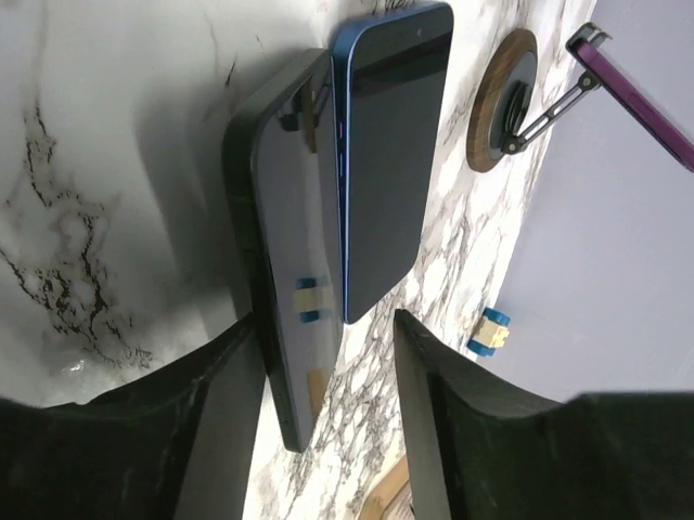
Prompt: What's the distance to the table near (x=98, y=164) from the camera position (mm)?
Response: I'd estimate 98mm.

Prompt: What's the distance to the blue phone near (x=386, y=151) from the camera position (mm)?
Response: I'd estimate 179mm.

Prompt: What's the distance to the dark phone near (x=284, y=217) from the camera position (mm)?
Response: I'd estimate 113mm.

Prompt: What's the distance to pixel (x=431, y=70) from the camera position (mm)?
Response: I'd estimate 181mm.

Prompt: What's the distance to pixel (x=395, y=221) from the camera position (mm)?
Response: I'd estimate 214mm.

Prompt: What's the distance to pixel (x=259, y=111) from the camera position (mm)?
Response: I'd estimate 94mm.

